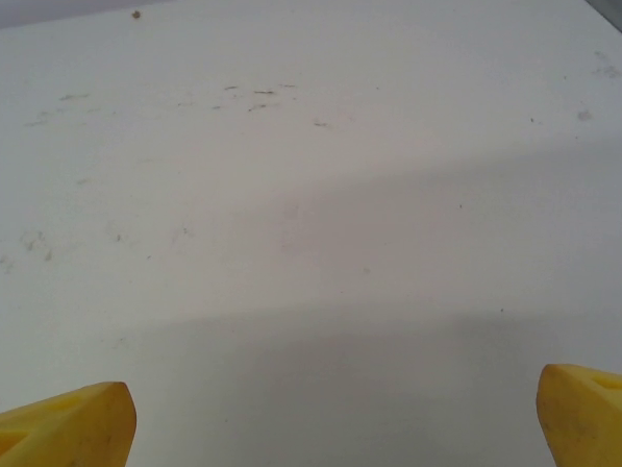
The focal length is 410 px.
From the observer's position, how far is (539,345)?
14.7 cm

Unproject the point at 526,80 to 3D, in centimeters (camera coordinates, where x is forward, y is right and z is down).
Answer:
(24.2, 13.1, -9.3)

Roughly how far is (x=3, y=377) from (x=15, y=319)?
0.089ft

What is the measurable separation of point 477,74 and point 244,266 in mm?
189

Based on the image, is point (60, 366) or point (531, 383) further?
point (60, 366)

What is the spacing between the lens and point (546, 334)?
0.149 metres

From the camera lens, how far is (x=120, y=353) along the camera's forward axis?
0.546 ft

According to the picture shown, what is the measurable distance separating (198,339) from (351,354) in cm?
6.3

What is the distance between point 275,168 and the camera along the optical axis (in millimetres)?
222

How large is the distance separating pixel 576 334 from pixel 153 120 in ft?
0.841

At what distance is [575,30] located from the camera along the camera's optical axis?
26.8 centimetres

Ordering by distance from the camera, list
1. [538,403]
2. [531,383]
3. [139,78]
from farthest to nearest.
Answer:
[139,78] → [531,383] → [538,403]

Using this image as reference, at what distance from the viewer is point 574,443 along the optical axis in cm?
7.9

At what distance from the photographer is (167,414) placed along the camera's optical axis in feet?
0.490

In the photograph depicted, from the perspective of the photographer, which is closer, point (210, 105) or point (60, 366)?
point (60, 366)

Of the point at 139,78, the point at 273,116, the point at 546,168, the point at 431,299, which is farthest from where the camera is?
the point at 139,78

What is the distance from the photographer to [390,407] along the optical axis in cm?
14.1

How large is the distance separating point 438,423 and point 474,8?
298 millimetres

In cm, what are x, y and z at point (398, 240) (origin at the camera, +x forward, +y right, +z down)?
(18.3, 4.0, 0.3)

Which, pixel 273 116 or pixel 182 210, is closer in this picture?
pixel 182 210

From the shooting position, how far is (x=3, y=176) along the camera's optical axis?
248 millimetres

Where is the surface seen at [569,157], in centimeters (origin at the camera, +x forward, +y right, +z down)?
(20.1, 13.0, -3.8)

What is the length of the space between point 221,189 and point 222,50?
0.480 feet
